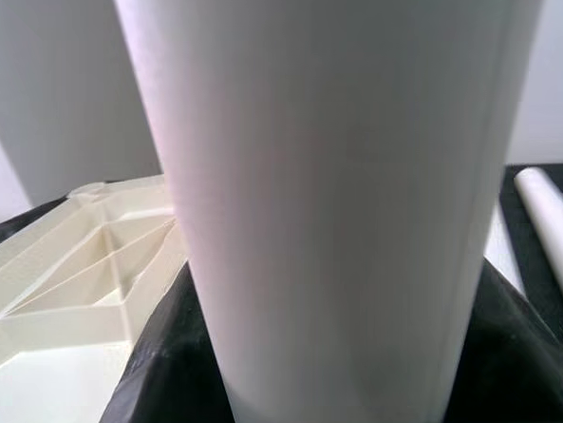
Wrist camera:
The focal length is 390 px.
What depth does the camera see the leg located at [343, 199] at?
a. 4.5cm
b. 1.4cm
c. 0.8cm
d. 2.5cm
a. 4.5cm
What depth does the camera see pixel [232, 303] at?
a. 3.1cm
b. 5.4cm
b. 5.4cm
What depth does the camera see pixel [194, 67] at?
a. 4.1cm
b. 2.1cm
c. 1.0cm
a. 4.1cm
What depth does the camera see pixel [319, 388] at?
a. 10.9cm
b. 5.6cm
b. 5.6cm
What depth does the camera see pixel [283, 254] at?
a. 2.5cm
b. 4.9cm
b. 4.9cm
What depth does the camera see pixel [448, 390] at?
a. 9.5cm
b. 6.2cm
b. 6.2cm
